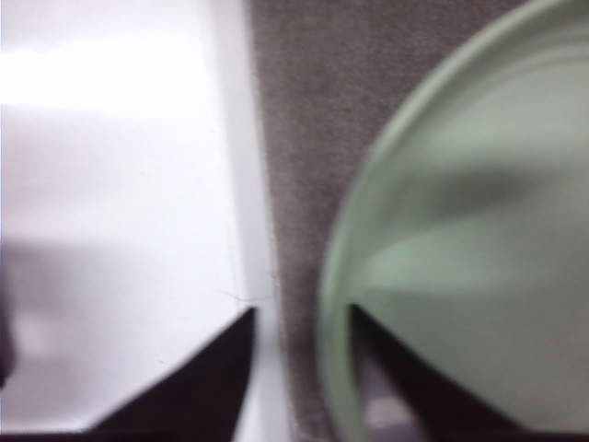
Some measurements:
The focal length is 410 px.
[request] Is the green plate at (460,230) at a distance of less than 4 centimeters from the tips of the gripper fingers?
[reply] No.
